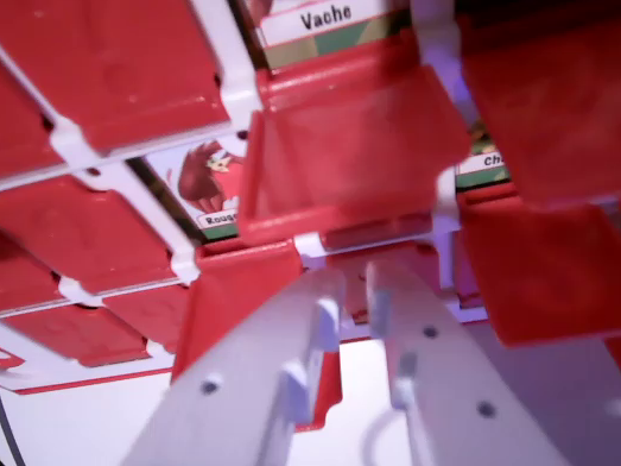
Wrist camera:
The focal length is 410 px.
Distance of the spot at (29, 134) from the lens (cm)? Answer: approx. 7.1 centimeters
Please tell me the depth of the spot at (349, 25) as seen from the camera. Answer in cm. Answer: approx. 6.5 centimeters
Please verify whether the lens is less than 5 centimeters from the spot at (533, 275). Return a boolean. Answer: false
How far into the scene is the spot at (63, 461), counting from the camera (cm)? Answer: approx. 16.9 centimeters
From where this photo was taken, how far away is the spot at (583, 391) (cm)? Answer: approx. 13.2 centimeters
For this photo, is the spot at (246, 100) or the spot at (108, 434) closer to the camera? Answer: the spot at (246, 100)
